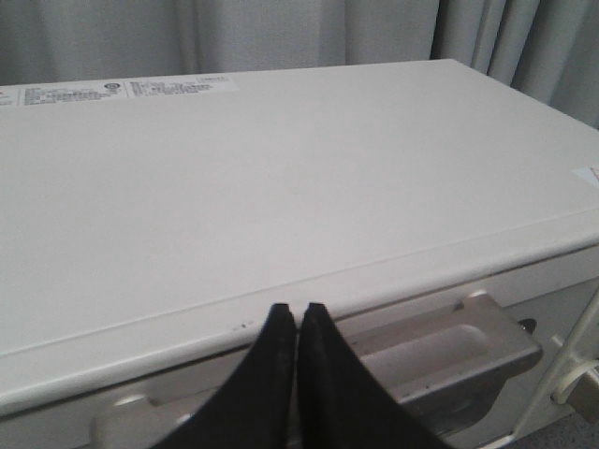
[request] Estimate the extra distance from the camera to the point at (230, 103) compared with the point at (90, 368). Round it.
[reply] Roughly 14 centimeters
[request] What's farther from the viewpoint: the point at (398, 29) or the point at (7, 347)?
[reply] The point at (398, 29)
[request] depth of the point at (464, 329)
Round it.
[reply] Roughly 15 centimeters
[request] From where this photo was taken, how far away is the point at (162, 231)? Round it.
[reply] Roughly 16 centimeters
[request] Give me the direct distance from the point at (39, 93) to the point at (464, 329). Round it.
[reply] Roughly 23 centimeters
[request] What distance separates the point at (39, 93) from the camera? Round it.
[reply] Roughly 24 centimeters
